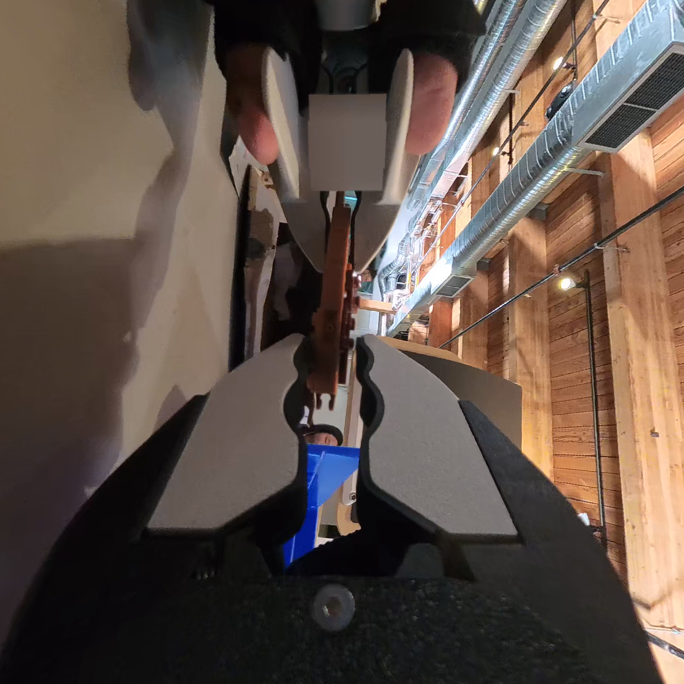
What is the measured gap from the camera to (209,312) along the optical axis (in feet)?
0.732

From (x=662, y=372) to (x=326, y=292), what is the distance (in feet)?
10.473

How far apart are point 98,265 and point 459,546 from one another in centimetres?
11.6

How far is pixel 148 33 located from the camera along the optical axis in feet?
0.382

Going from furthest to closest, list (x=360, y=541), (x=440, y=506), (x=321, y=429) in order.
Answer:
(x=321, y=429) > (x=360, y=541) > (x=440, y=506)

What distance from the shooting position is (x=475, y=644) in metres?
0.045

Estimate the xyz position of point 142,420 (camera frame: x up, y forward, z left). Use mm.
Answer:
(-33, 143, 83)

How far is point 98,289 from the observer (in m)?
0.103

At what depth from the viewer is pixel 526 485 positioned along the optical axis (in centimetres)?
7.2

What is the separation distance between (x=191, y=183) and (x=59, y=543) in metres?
0.157

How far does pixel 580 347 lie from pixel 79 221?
401.9 cm

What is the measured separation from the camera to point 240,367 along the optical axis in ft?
0.343

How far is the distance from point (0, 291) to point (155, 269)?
7.1cm

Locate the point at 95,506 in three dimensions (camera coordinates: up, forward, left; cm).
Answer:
(-3.1, 6.3, 4.6)

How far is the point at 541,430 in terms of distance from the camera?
11.560ft

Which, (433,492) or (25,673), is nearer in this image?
(25,673)

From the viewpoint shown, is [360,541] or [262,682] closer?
[262,682]

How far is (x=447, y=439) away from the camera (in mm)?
83

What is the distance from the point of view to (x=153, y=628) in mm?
44

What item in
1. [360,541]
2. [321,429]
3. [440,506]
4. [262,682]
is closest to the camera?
[262,682]

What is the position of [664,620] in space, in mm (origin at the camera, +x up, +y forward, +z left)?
(-1612, 1988, -1861)

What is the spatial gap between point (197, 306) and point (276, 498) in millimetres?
154
